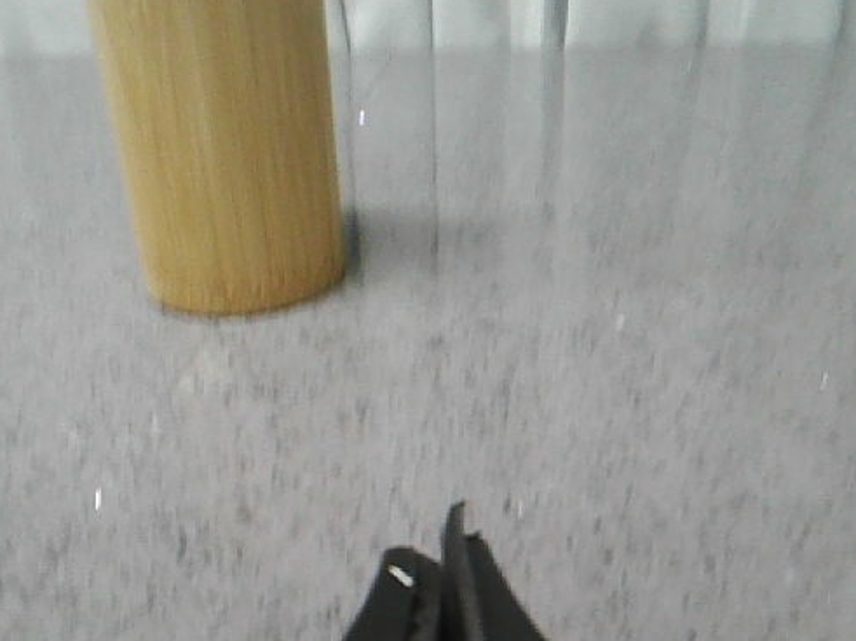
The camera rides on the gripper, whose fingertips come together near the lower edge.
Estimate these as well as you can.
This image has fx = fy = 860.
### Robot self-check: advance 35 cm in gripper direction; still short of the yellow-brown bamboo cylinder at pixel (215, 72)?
no

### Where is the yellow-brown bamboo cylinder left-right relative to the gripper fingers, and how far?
left by 7.0 cm

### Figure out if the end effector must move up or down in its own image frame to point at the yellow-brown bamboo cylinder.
up

